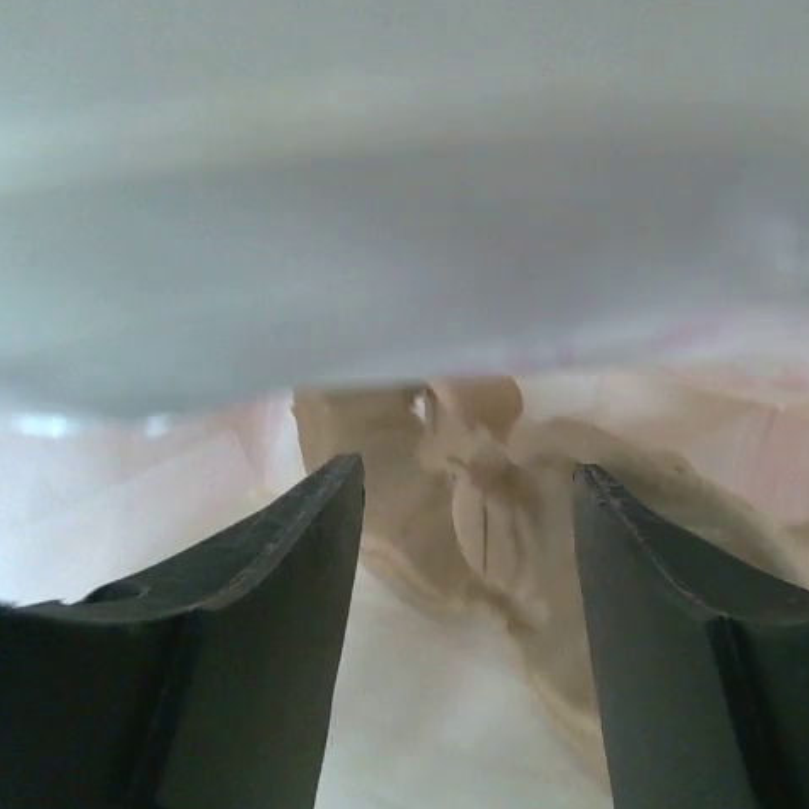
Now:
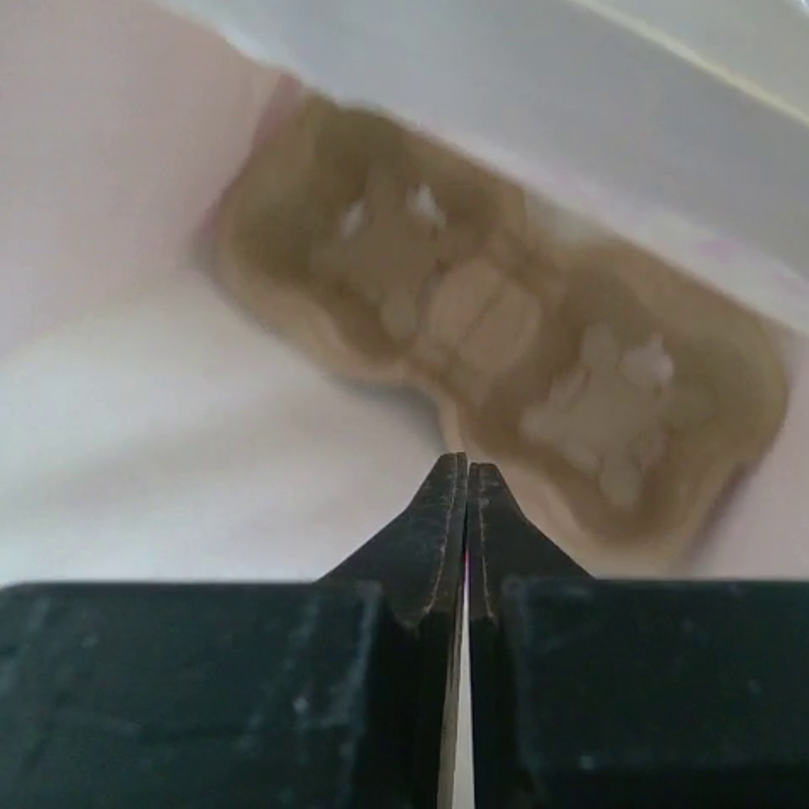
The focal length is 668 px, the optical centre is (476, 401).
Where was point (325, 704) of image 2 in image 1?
on the gripper
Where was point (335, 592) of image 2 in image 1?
on the gripper
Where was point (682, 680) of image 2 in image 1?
on the gripper
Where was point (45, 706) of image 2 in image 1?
on the gripper
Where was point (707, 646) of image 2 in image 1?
on the gripper
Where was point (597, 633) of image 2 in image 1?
on the gripper
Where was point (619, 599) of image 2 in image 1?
on the gripper
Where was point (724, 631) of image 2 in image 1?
on the gripper
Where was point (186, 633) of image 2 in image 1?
on the gripper
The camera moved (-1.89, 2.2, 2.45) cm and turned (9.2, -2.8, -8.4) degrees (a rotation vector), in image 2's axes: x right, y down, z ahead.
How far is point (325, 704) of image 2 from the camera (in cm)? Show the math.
Same point in image 1: it moves with the camera, so can't triangulate
Depth by eye ≈ 3.2 cm
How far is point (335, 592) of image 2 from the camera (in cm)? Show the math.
Same point in image 1: it moves with the camera, so can't triangulate
Depth by eye ≈ 3.5 cm
